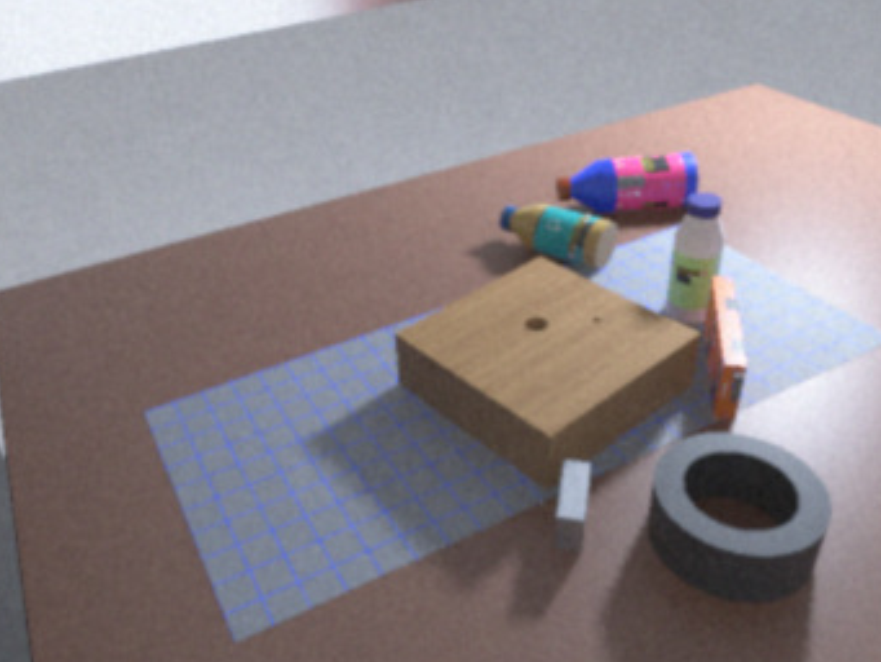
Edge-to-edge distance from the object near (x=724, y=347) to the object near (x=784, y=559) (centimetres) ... 7.1
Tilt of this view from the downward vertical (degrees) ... 55
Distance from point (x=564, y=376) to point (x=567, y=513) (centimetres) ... 12.8
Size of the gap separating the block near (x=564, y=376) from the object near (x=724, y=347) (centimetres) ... 1.5
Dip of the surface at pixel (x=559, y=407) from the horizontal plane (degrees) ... 0
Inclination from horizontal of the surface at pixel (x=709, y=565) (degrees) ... 90
